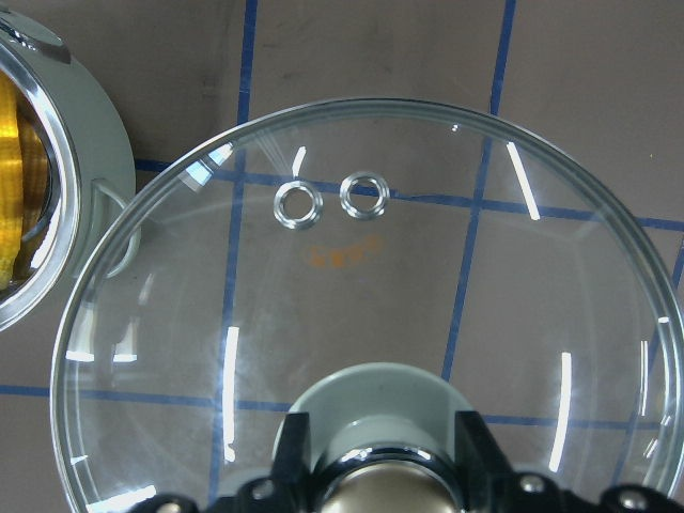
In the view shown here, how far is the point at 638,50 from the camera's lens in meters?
0.477

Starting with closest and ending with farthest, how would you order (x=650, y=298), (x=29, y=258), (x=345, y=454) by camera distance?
(x=345, y=454) < (x=650, y=298) < (x=29, y=258)

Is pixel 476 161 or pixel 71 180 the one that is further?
pixel 476 161

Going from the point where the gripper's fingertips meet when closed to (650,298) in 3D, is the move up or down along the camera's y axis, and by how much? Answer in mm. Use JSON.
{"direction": "up", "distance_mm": 43}

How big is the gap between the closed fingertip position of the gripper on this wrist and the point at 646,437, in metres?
0.115

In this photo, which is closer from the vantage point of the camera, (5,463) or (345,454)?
(345,454)

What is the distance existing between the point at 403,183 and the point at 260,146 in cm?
23.4

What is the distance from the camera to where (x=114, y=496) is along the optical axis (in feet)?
0.654

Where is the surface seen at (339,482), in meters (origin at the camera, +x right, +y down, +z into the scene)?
(-0.002, 0.059, 0.127)

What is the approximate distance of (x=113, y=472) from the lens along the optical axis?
7.94 inches

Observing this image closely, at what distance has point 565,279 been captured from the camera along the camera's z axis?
41.8 cm

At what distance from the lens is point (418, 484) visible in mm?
126

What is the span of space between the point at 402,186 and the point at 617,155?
0.239 metres

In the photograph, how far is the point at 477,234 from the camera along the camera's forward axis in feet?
1.538

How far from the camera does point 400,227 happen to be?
1.505 feet

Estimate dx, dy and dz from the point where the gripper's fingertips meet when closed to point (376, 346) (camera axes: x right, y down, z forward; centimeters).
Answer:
(1.6, 2.8, 30.6)

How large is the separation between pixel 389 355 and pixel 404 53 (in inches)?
11.26

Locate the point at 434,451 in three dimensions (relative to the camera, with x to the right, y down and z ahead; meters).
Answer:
(0.023, 0.054, 0.134)

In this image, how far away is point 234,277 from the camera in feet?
1.277

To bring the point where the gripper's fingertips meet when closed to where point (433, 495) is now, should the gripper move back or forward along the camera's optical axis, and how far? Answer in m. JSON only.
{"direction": "back", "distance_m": 0.035}

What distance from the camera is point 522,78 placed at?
47.4cm

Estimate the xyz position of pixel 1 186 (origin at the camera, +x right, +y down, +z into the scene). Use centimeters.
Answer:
(-26.0, -5.0, 36.8)

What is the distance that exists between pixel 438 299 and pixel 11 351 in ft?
1.398

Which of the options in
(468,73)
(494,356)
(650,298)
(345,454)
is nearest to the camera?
(345,454)

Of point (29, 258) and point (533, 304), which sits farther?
point (533, 304)

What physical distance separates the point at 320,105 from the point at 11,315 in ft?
0.971

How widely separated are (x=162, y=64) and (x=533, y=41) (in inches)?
13.57
